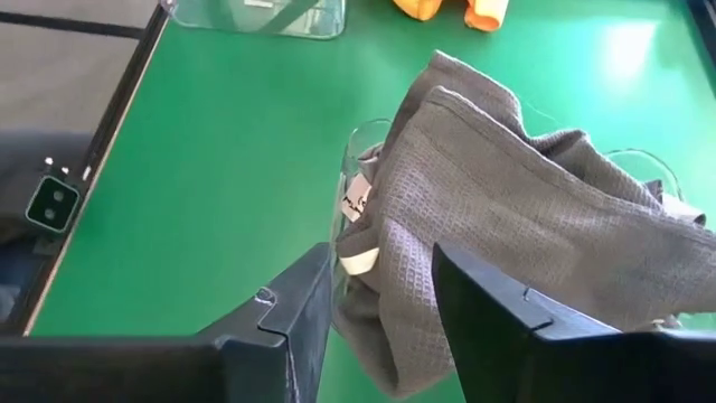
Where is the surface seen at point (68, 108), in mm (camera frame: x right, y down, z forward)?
(-1098, -358, 1365)

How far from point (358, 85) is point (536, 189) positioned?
0.266m

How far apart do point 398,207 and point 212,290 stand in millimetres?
216

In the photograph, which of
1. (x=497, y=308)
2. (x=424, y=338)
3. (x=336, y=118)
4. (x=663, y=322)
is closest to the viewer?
(x=497, y=308)

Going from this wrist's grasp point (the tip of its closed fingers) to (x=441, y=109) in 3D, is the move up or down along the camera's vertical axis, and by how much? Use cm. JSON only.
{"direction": "up", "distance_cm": 7.8}

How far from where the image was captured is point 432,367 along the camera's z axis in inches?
6.69

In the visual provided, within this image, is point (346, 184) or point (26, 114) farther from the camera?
point (26, 114)

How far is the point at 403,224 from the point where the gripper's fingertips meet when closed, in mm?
98

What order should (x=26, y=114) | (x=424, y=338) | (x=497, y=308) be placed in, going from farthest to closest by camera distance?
(x=26, y=114) → (x=424, y=338) → (x=497, y=308)

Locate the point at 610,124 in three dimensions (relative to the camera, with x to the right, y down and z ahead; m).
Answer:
(0.298, -0.091, 0.424)

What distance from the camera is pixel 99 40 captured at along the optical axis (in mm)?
1508

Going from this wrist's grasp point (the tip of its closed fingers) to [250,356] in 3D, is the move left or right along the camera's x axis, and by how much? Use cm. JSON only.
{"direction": "left", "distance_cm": 2.3}

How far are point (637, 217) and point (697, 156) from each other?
0.295 metres

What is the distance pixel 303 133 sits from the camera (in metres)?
0.404

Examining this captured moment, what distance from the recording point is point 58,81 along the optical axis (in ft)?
4.650

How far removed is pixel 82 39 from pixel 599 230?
1.963m

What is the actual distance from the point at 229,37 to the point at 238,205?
0.238 metres

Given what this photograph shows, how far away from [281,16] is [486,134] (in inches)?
13.56

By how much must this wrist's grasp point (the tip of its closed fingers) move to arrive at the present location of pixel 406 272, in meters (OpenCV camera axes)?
(0.015, 0.018, 0.079)

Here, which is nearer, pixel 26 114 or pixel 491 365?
pixel 491 365

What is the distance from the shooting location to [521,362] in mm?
62

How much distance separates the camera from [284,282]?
77 mm

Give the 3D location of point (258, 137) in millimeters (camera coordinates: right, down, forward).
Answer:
(-109, -72, 401)

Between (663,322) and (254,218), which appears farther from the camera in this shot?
(254,218)

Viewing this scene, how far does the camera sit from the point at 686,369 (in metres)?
0.036

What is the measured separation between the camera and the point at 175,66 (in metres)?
0.439

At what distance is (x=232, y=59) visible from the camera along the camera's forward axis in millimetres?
446
